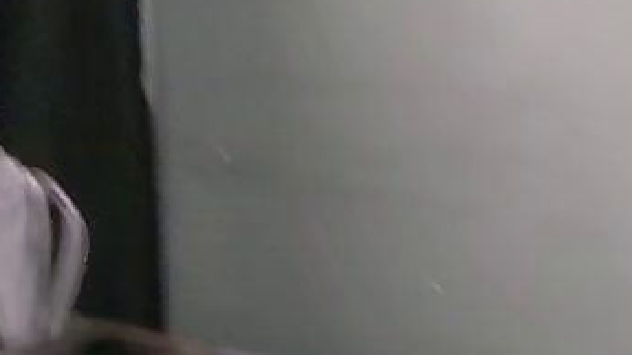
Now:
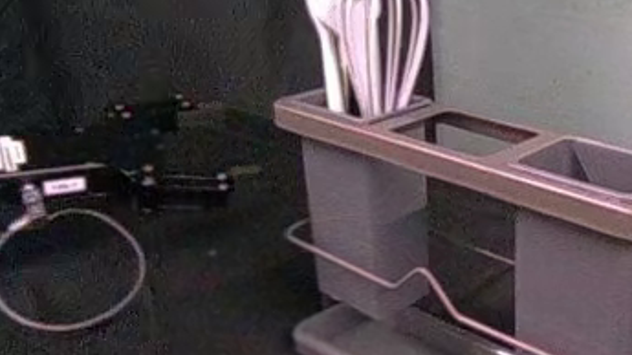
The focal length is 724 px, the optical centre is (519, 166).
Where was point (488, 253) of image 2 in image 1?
out of view
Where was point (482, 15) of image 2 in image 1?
[217, 213]
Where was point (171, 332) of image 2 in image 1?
out of view
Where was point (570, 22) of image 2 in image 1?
[305, 219]
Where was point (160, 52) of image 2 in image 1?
out of view
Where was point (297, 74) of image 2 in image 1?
out of view
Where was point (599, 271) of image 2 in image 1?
out of view
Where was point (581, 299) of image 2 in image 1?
out of view
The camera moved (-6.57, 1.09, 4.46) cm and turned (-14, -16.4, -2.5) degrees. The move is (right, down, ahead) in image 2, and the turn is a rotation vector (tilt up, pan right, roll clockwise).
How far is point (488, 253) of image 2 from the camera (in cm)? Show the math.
In image 1: out of view, so can't triangulate
Estimated depth ≈ 57.5 cm
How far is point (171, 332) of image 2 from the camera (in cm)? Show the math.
In image 1: out of view, so can't triangulate
Estimated depth ≈ 46.8 cm
